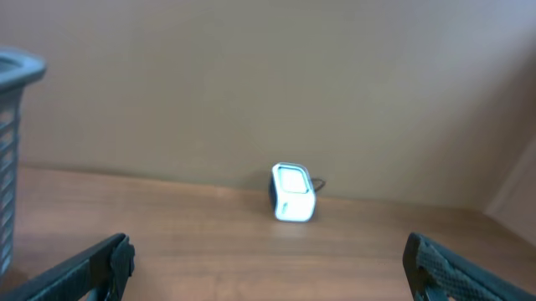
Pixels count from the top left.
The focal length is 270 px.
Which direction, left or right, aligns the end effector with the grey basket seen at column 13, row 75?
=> Looks like left.
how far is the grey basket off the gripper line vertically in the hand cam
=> Go 28 millimetres up.
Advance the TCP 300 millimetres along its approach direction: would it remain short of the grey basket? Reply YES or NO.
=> NO
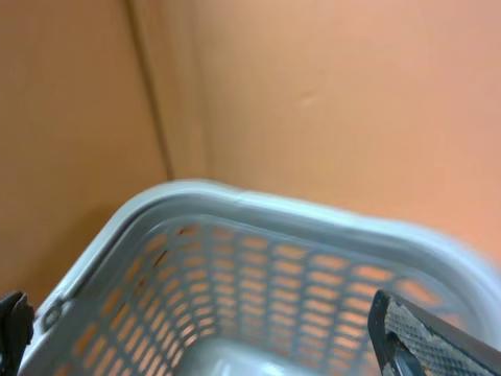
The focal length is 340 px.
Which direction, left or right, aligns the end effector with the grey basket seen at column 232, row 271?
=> Looks like right.
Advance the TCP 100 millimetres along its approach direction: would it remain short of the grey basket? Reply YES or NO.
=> YES
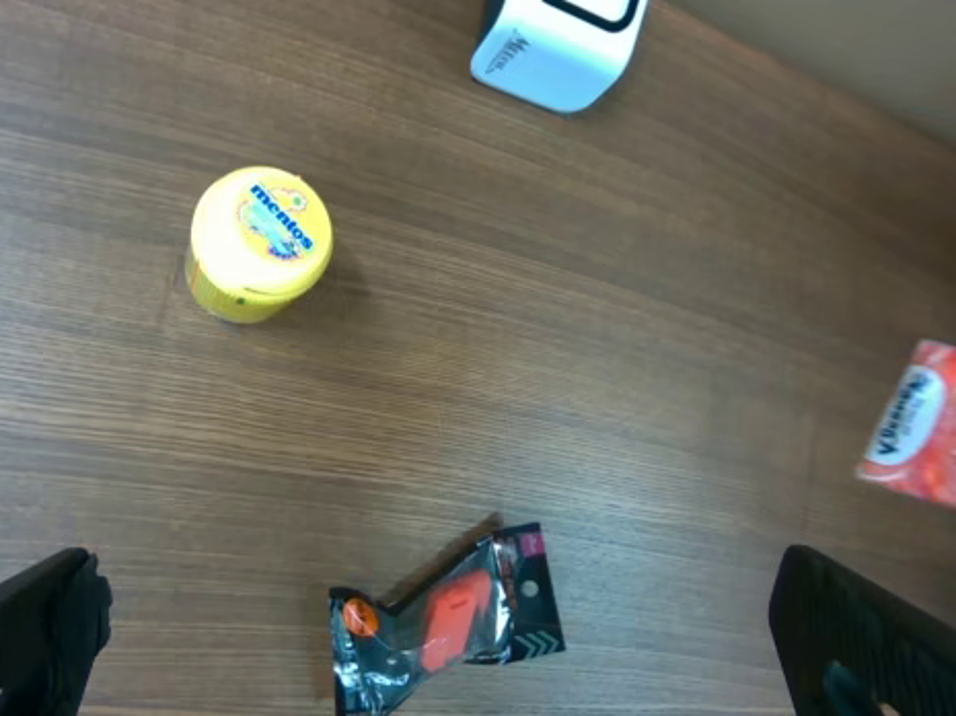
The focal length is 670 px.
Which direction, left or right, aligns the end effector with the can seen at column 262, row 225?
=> Looks like left.
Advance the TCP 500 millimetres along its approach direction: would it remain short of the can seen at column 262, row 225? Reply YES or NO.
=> NO
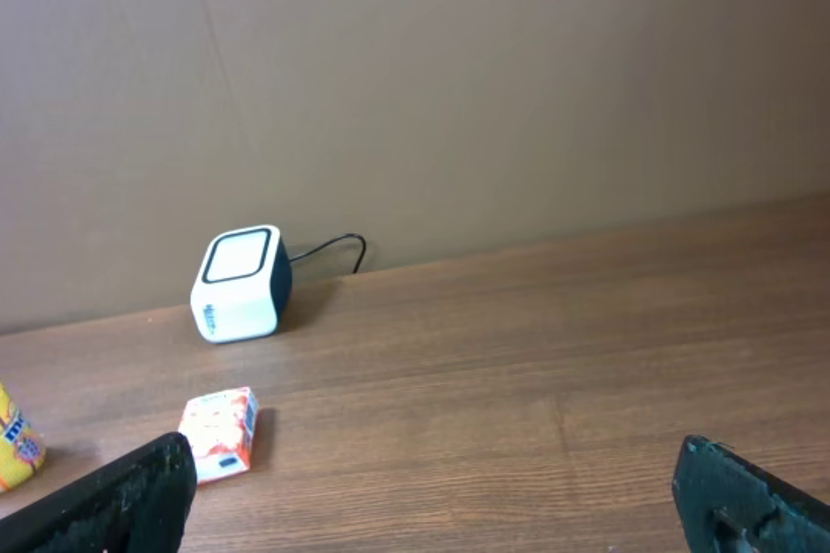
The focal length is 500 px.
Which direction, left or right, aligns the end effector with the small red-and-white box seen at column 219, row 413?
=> Looks like left.
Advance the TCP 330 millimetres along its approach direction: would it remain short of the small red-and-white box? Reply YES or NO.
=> NO
